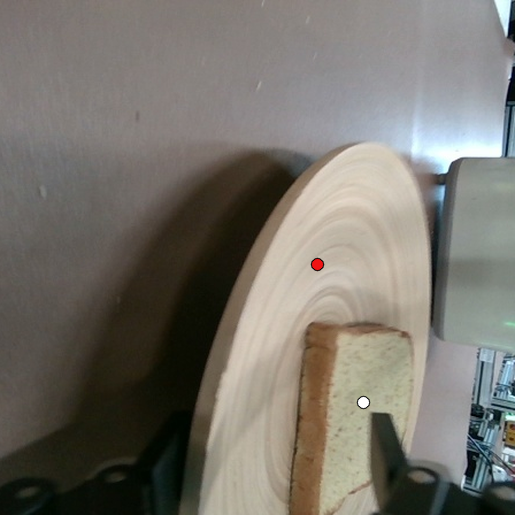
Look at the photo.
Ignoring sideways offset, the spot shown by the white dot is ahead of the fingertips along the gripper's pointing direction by 4 in.
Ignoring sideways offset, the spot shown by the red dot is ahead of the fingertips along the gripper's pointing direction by 3 in.
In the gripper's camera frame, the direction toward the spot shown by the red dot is up.
